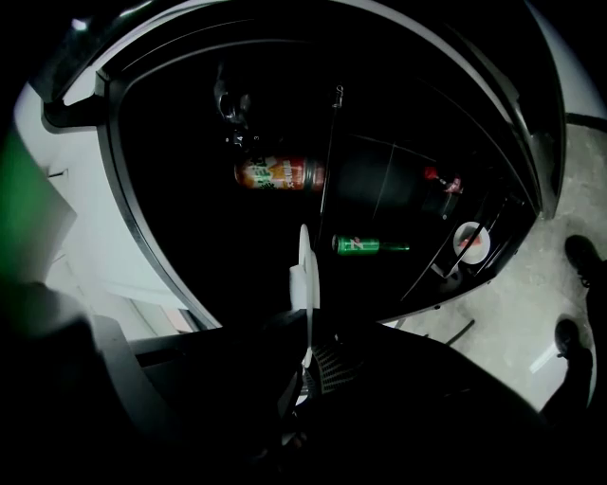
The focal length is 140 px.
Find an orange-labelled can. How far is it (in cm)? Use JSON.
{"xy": [275, 174], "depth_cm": 20.0}
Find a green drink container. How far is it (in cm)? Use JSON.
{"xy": [364, 244], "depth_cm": 33.7}
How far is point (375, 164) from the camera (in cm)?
31.4
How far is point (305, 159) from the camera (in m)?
0.20
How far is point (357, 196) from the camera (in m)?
0.35
